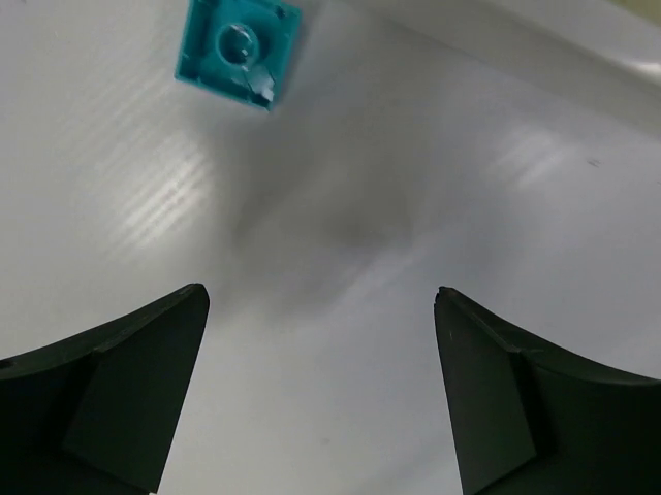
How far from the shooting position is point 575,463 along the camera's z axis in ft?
0.206

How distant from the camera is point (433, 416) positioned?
22.3 centimetres

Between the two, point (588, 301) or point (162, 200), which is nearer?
point (162, 200)

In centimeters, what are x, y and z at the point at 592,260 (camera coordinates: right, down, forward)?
(12.4, 0.4, 19.1)

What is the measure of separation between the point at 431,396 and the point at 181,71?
0.630 ft

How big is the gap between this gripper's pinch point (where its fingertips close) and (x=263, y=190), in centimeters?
5.1

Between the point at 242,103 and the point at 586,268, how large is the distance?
0.173 metres

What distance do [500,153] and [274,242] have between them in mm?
103

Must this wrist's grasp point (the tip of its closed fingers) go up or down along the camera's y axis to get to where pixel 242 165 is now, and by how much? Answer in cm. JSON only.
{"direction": "up", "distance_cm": 5.1}

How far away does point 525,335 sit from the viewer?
9.6 cm

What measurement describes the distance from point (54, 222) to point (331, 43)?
0.134 meters

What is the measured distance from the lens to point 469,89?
15.7cm

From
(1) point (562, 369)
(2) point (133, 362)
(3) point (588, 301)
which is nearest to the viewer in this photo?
(1) point (562, 369)

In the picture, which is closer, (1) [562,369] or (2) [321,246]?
(1) [562,369]

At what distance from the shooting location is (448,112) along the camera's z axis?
0.526ft

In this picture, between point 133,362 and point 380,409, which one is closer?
point 133,362

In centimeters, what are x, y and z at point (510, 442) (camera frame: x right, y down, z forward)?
(3.6, 3.9, 8.1)

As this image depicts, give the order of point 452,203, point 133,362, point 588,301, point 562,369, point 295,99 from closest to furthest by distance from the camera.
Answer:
point 562,369 < point 133,362 < point 295,99 < point 452,203 < point 588,301

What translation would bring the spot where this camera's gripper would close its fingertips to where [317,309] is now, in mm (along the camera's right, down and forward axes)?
(0, 11, 43)

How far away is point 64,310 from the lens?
7.25 inches

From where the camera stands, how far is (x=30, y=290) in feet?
0.588

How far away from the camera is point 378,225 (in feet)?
0.581

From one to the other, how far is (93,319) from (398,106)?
0.541ft

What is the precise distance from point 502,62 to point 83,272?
19.5cm

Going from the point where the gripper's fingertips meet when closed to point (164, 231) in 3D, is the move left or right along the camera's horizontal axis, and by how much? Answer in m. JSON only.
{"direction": "left", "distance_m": 0.065}

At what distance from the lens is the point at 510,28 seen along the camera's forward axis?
14.9cm

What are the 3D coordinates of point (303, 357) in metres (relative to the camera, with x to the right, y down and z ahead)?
(-0.014, 0.053, 0.202)
